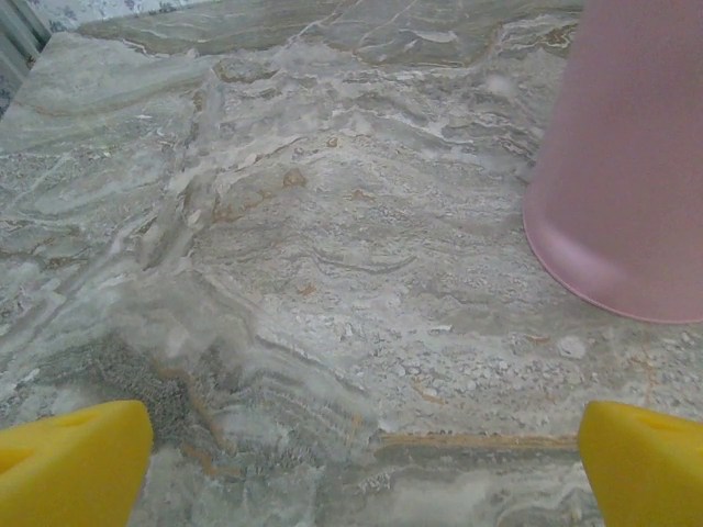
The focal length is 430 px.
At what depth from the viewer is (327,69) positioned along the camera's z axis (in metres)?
0.303

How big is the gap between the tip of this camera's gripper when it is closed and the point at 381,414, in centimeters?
8.6

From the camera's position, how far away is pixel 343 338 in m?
0.194

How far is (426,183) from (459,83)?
0.284ft

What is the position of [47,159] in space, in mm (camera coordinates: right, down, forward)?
(-215, -73, 296)

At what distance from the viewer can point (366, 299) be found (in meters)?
0.203

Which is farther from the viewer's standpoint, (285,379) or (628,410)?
(285,379)

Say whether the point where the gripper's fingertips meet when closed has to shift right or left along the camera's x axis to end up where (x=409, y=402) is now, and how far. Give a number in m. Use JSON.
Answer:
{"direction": "right", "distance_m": 0.020}

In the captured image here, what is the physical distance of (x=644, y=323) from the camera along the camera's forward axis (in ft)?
0.585

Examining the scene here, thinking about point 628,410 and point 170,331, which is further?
point 170,331

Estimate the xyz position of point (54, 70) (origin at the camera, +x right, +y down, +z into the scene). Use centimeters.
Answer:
(-25.5, -16.3, 35.9)

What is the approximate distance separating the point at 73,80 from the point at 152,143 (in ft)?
0.425

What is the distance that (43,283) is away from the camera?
237 millimetres

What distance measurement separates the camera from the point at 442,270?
205 mm

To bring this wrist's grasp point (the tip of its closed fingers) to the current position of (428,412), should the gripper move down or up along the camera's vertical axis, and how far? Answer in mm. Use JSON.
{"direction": "down", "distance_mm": 24}

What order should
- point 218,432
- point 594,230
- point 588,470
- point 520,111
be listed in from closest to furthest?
point 588,470 → point 594,230 → point 218,432 → point 520,111

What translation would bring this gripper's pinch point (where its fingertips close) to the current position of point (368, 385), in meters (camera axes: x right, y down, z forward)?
(0.004, 0.016, 0.088)

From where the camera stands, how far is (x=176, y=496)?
0.169 m

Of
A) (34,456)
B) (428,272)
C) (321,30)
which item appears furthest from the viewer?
(321,30)

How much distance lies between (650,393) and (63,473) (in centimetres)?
18.7

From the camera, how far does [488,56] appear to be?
286mm

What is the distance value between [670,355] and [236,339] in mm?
184

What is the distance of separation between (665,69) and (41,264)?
0.297 m

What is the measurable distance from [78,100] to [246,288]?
9.48 inches

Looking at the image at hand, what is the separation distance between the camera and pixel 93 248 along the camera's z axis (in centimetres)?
24.5

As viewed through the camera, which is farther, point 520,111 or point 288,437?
point 520,111

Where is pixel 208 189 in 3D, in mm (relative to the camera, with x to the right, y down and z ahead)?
(-89, -45, 257)
